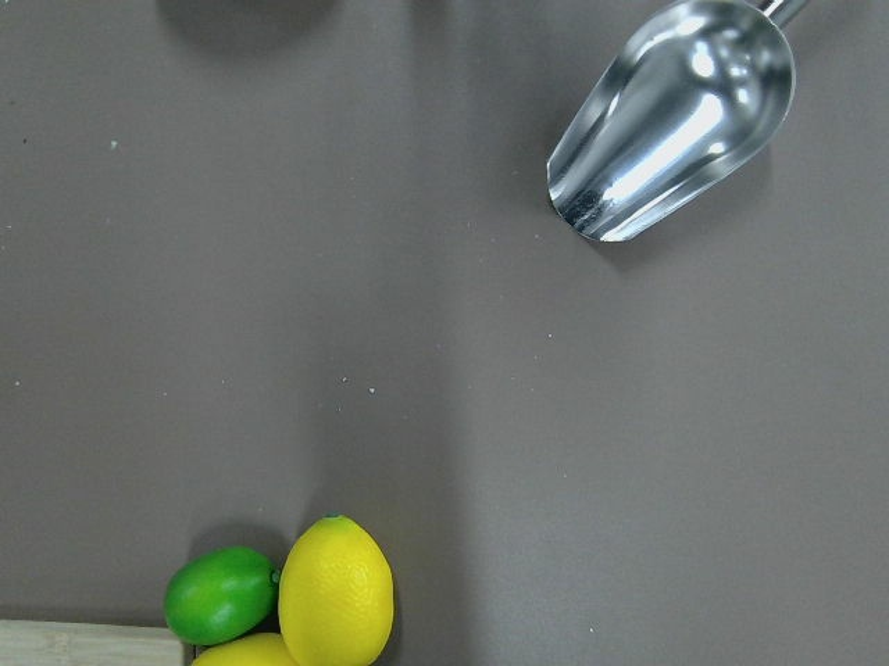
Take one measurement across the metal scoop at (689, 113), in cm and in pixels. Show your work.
Physical size ≈ 9.4 cm
Edges: (624, 48), (740, 164)
Apparent size = sqrt((740 - 624)^2 + (164 - 48)^2) = 164 px
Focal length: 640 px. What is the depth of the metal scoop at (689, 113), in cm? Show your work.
Distance from the camera = focal length * physical size / apparent size = 640 * 9.4 / 164 = 36.7 cm
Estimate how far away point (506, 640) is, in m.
0.40
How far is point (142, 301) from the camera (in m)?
0.44
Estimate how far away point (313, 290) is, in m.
0.42
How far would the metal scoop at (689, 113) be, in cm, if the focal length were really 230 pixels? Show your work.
Distance from the camera = focal length * physical size / apparent size = 230 * 9.4 / 164 = 13.2 cm
